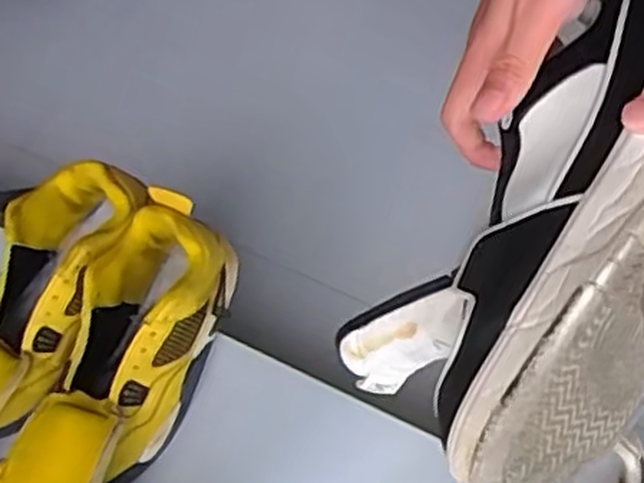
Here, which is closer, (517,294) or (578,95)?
(517,294)

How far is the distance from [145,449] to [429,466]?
26.8 centimetres

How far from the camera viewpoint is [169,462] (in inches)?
31.22

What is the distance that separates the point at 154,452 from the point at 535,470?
20.82 inches

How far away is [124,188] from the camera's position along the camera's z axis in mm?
821

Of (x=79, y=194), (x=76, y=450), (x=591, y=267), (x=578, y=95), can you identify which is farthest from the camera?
(x=79, y=194)

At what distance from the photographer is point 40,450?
74.8 centimetres

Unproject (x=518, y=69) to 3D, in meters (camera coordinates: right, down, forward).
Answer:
(0.095, -0.081, 0.394)

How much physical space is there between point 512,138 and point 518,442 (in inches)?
6.36

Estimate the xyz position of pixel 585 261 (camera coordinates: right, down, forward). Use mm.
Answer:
(110, 9, 331)

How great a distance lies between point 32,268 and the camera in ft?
2.79

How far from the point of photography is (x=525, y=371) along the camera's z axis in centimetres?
31.9

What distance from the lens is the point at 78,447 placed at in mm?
754

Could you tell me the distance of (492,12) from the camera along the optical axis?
0.41 metres

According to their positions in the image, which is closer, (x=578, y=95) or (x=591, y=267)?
(x=591, y=267)

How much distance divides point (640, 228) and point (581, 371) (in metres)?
0.06

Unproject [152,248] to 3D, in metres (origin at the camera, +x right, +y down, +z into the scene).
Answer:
(-0.159, 0.011, 0.826)

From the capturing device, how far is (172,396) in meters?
0.79

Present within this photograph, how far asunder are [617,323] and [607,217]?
0.05 meters

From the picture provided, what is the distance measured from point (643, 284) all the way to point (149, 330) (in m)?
0.51

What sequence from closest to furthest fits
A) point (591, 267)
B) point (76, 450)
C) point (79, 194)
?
point (591, 267)
point (76, 450)
point (79, 194)

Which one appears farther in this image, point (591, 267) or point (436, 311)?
point (436, 311)

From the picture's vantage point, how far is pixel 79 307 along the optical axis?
0.80m
